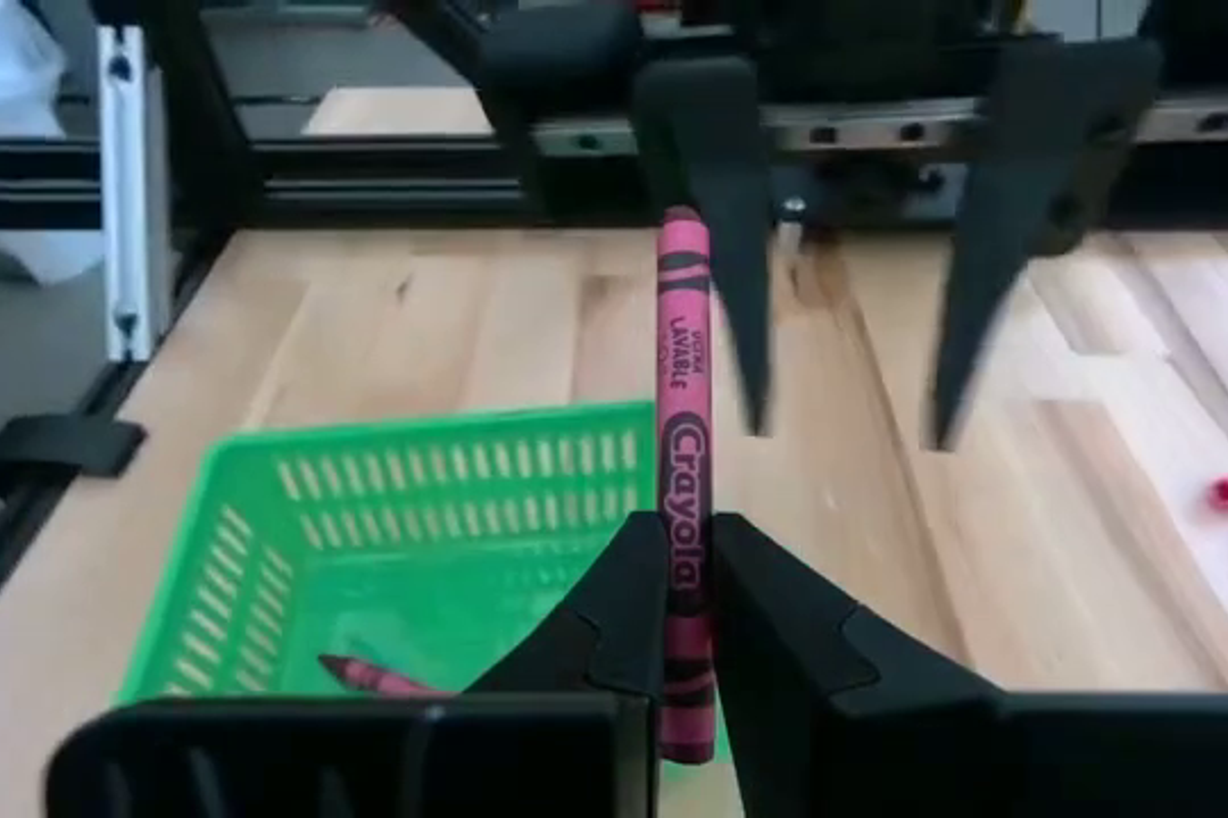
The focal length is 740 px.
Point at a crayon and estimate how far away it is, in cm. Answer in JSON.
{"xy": [685, 396], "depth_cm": 10.5}
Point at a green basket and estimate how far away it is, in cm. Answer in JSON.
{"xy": [387, 541], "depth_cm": 25.9}
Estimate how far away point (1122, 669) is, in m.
0.235
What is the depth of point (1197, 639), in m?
0.241
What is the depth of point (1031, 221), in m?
0.148
